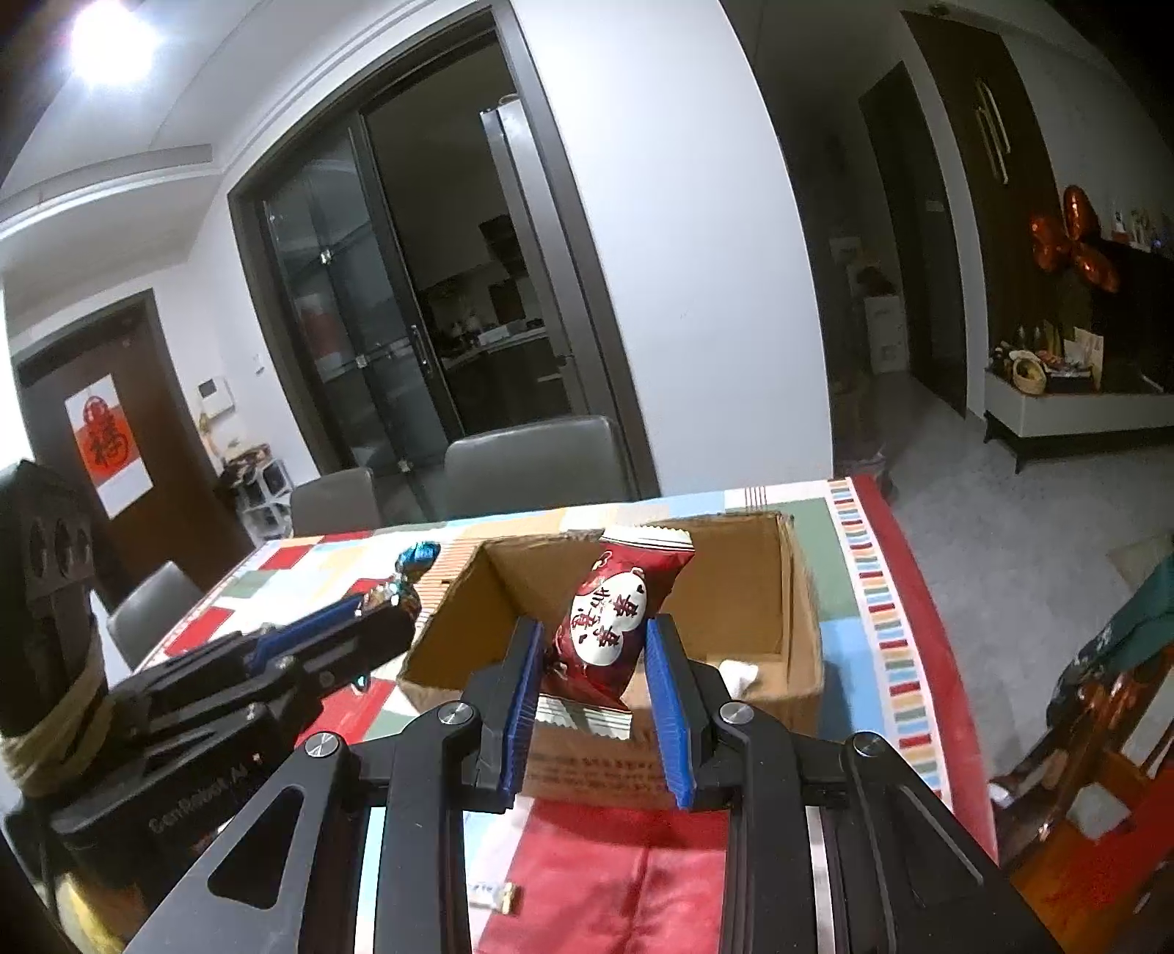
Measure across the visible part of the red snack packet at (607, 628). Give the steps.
Real span ≈ 5.5 cm
Opposite edges: (576, 699), (653, 527)
Span in pixels = √((653 - 576)² + (699 - 527)²) = 188 px
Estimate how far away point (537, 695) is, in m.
0.101
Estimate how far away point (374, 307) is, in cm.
153.0
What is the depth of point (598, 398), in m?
1.581
